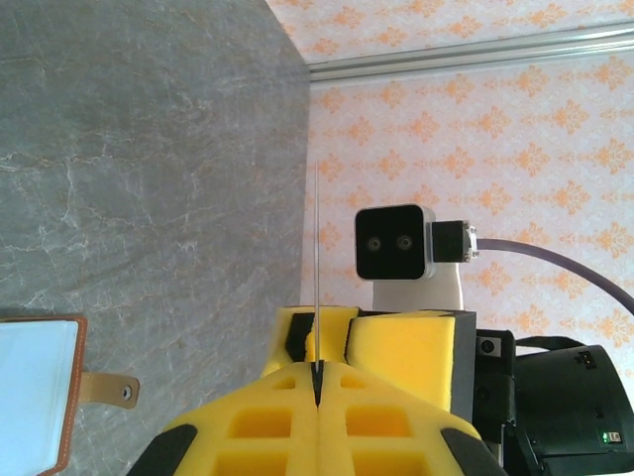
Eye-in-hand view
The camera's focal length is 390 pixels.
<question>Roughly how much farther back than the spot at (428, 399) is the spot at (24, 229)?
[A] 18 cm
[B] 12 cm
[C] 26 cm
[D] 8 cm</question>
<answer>B</answer>
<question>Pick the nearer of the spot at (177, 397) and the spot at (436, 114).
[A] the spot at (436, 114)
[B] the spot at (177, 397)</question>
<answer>B</answer>
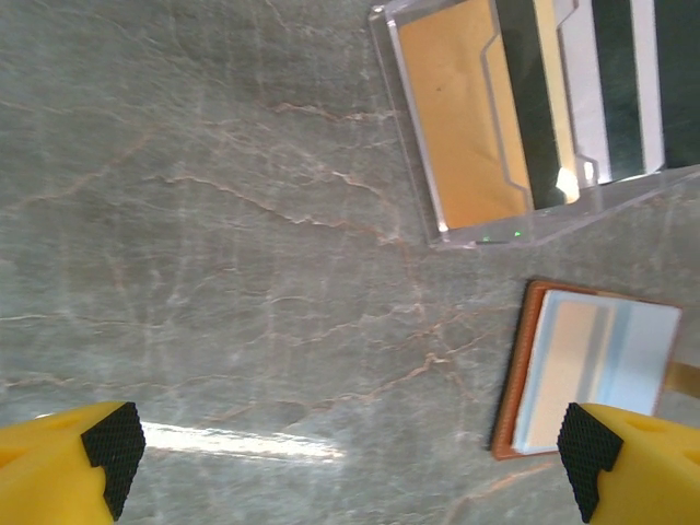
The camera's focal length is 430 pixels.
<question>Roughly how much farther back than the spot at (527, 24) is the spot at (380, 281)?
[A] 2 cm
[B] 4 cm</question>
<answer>B</answer>
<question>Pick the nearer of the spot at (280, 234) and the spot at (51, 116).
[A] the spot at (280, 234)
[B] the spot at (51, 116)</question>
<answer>B</answer>
